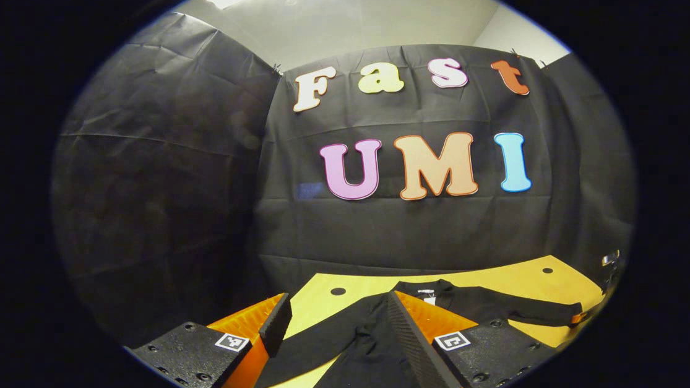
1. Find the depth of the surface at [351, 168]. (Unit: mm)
918
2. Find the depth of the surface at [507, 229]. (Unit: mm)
610
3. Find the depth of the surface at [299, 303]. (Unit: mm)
515
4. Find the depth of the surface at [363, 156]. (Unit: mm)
890
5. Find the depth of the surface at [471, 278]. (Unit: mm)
562
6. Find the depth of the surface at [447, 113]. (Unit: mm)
725
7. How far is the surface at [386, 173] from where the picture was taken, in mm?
848
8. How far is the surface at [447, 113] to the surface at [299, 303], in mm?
1025
